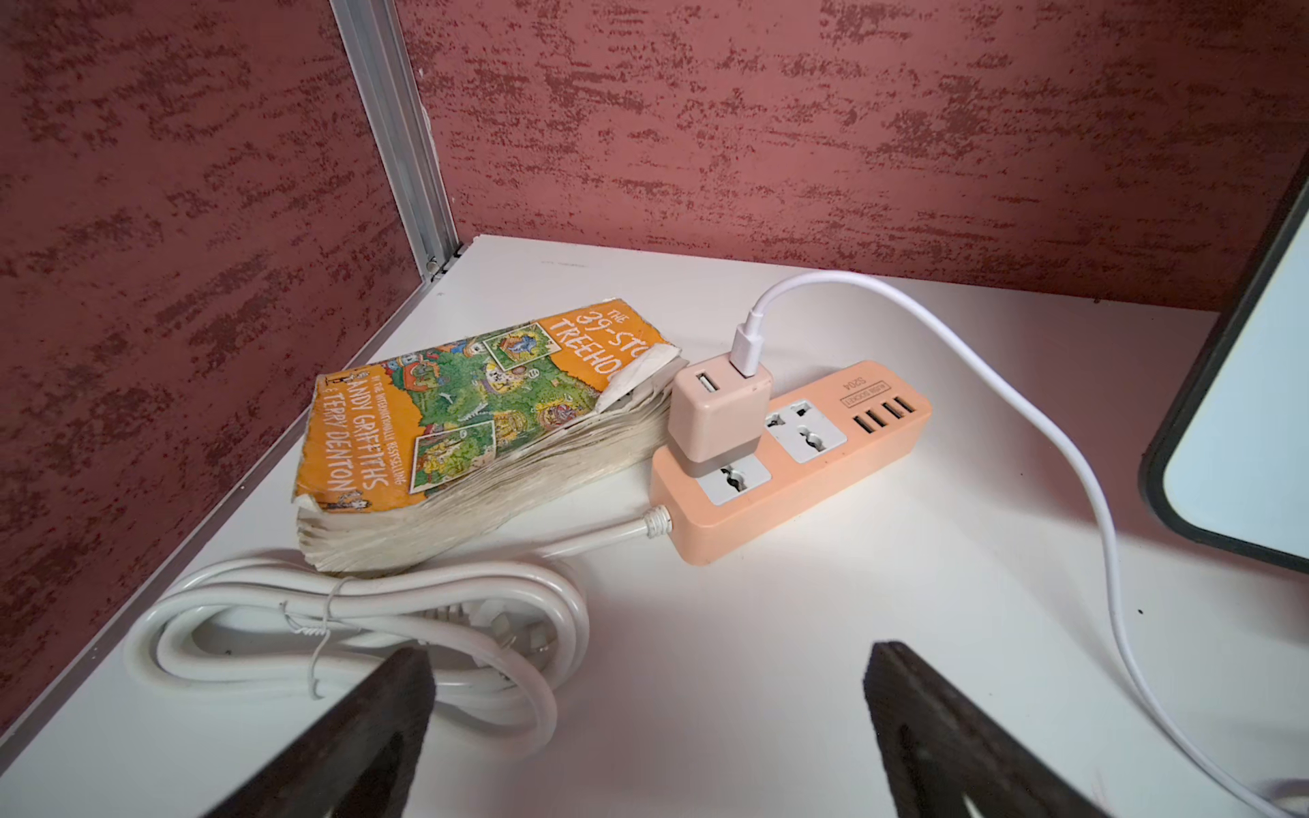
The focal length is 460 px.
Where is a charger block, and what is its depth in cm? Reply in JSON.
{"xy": [718, 417], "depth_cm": 19.5}
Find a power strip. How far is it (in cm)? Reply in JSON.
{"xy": [815, 460], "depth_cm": 22.9}
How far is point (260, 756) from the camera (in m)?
0.168
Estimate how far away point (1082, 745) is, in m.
0.176
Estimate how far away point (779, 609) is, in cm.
20.9
